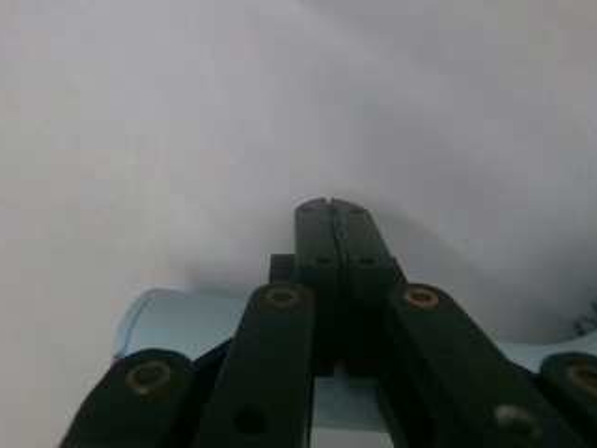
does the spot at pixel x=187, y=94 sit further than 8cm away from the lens Yes
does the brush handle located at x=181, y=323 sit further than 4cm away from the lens Yes
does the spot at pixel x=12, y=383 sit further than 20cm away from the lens No
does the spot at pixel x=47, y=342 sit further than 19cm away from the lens No
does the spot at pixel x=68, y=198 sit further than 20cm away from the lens No
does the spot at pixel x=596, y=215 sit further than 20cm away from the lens No
